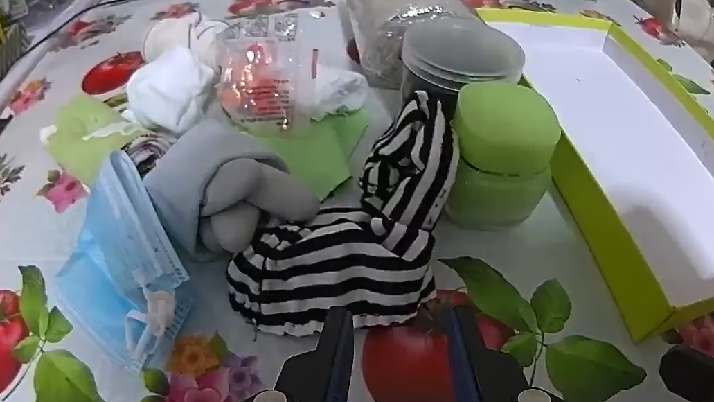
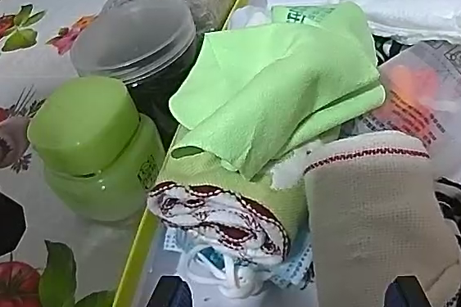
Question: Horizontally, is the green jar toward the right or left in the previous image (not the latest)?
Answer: right

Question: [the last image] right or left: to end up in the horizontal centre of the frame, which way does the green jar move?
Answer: right

